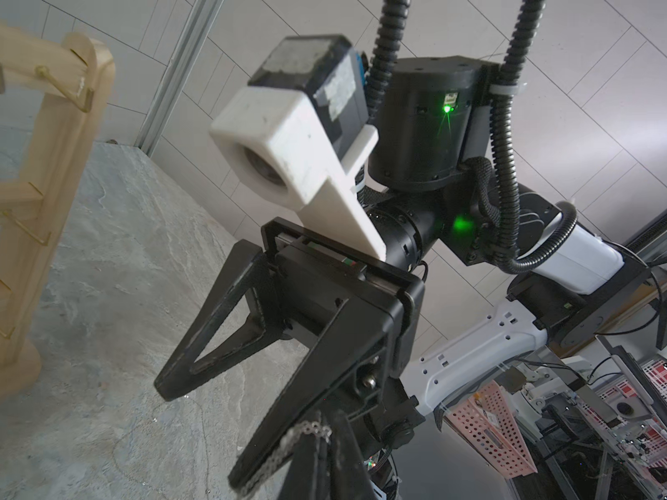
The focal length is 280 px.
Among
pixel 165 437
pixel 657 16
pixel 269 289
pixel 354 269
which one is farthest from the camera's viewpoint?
pixel 657 16

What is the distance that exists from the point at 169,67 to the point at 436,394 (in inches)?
32.98

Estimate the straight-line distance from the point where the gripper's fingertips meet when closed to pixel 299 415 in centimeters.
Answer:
2.1

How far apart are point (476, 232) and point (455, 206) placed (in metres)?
0.024

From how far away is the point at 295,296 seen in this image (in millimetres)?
168

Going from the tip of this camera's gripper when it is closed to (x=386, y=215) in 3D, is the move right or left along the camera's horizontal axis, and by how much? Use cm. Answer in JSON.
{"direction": "right", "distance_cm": 3.6}

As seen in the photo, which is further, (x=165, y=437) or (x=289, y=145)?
(x=165, y=437)

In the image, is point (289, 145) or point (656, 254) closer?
point (289, 145)

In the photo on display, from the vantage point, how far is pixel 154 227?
522mm

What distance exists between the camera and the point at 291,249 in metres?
0.161

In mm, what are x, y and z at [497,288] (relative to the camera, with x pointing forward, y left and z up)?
(657, -384, -87)

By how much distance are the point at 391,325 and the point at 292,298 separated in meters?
0.066

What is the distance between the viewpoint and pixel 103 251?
1.341ft

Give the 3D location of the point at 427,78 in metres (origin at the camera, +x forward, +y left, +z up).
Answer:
(0.157, -0.051, 0.087)

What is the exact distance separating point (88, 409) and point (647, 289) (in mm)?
598

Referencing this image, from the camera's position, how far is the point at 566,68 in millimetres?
547

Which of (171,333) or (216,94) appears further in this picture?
(216,94)

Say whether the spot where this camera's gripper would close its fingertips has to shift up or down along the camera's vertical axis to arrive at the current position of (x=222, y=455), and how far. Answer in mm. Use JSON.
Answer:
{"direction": "down", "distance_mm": 170}

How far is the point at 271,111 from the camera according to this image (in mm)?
91

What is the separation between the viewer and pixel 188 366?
13.4 centimetres

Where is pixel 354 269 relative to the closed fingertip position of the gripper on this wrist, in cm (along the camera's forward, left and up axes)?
(5.1, -1.2, 4.5)

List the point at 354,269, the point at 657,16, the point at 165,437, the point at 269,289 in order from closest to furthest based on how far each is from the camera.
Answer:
the point at 354,269
the point at 269,289
the point at 165,437
the point at 657,16

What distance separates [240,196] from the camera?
2.366ft

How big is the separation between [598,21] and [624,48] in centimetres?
6.7

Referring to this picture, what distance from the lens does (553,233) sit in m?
0.230

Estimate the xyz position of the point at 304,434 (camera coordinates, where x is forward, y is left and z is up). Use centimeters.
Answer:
(7.6, 0.8, -4.8)

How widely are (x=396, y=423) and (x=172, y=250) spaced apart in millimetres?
464
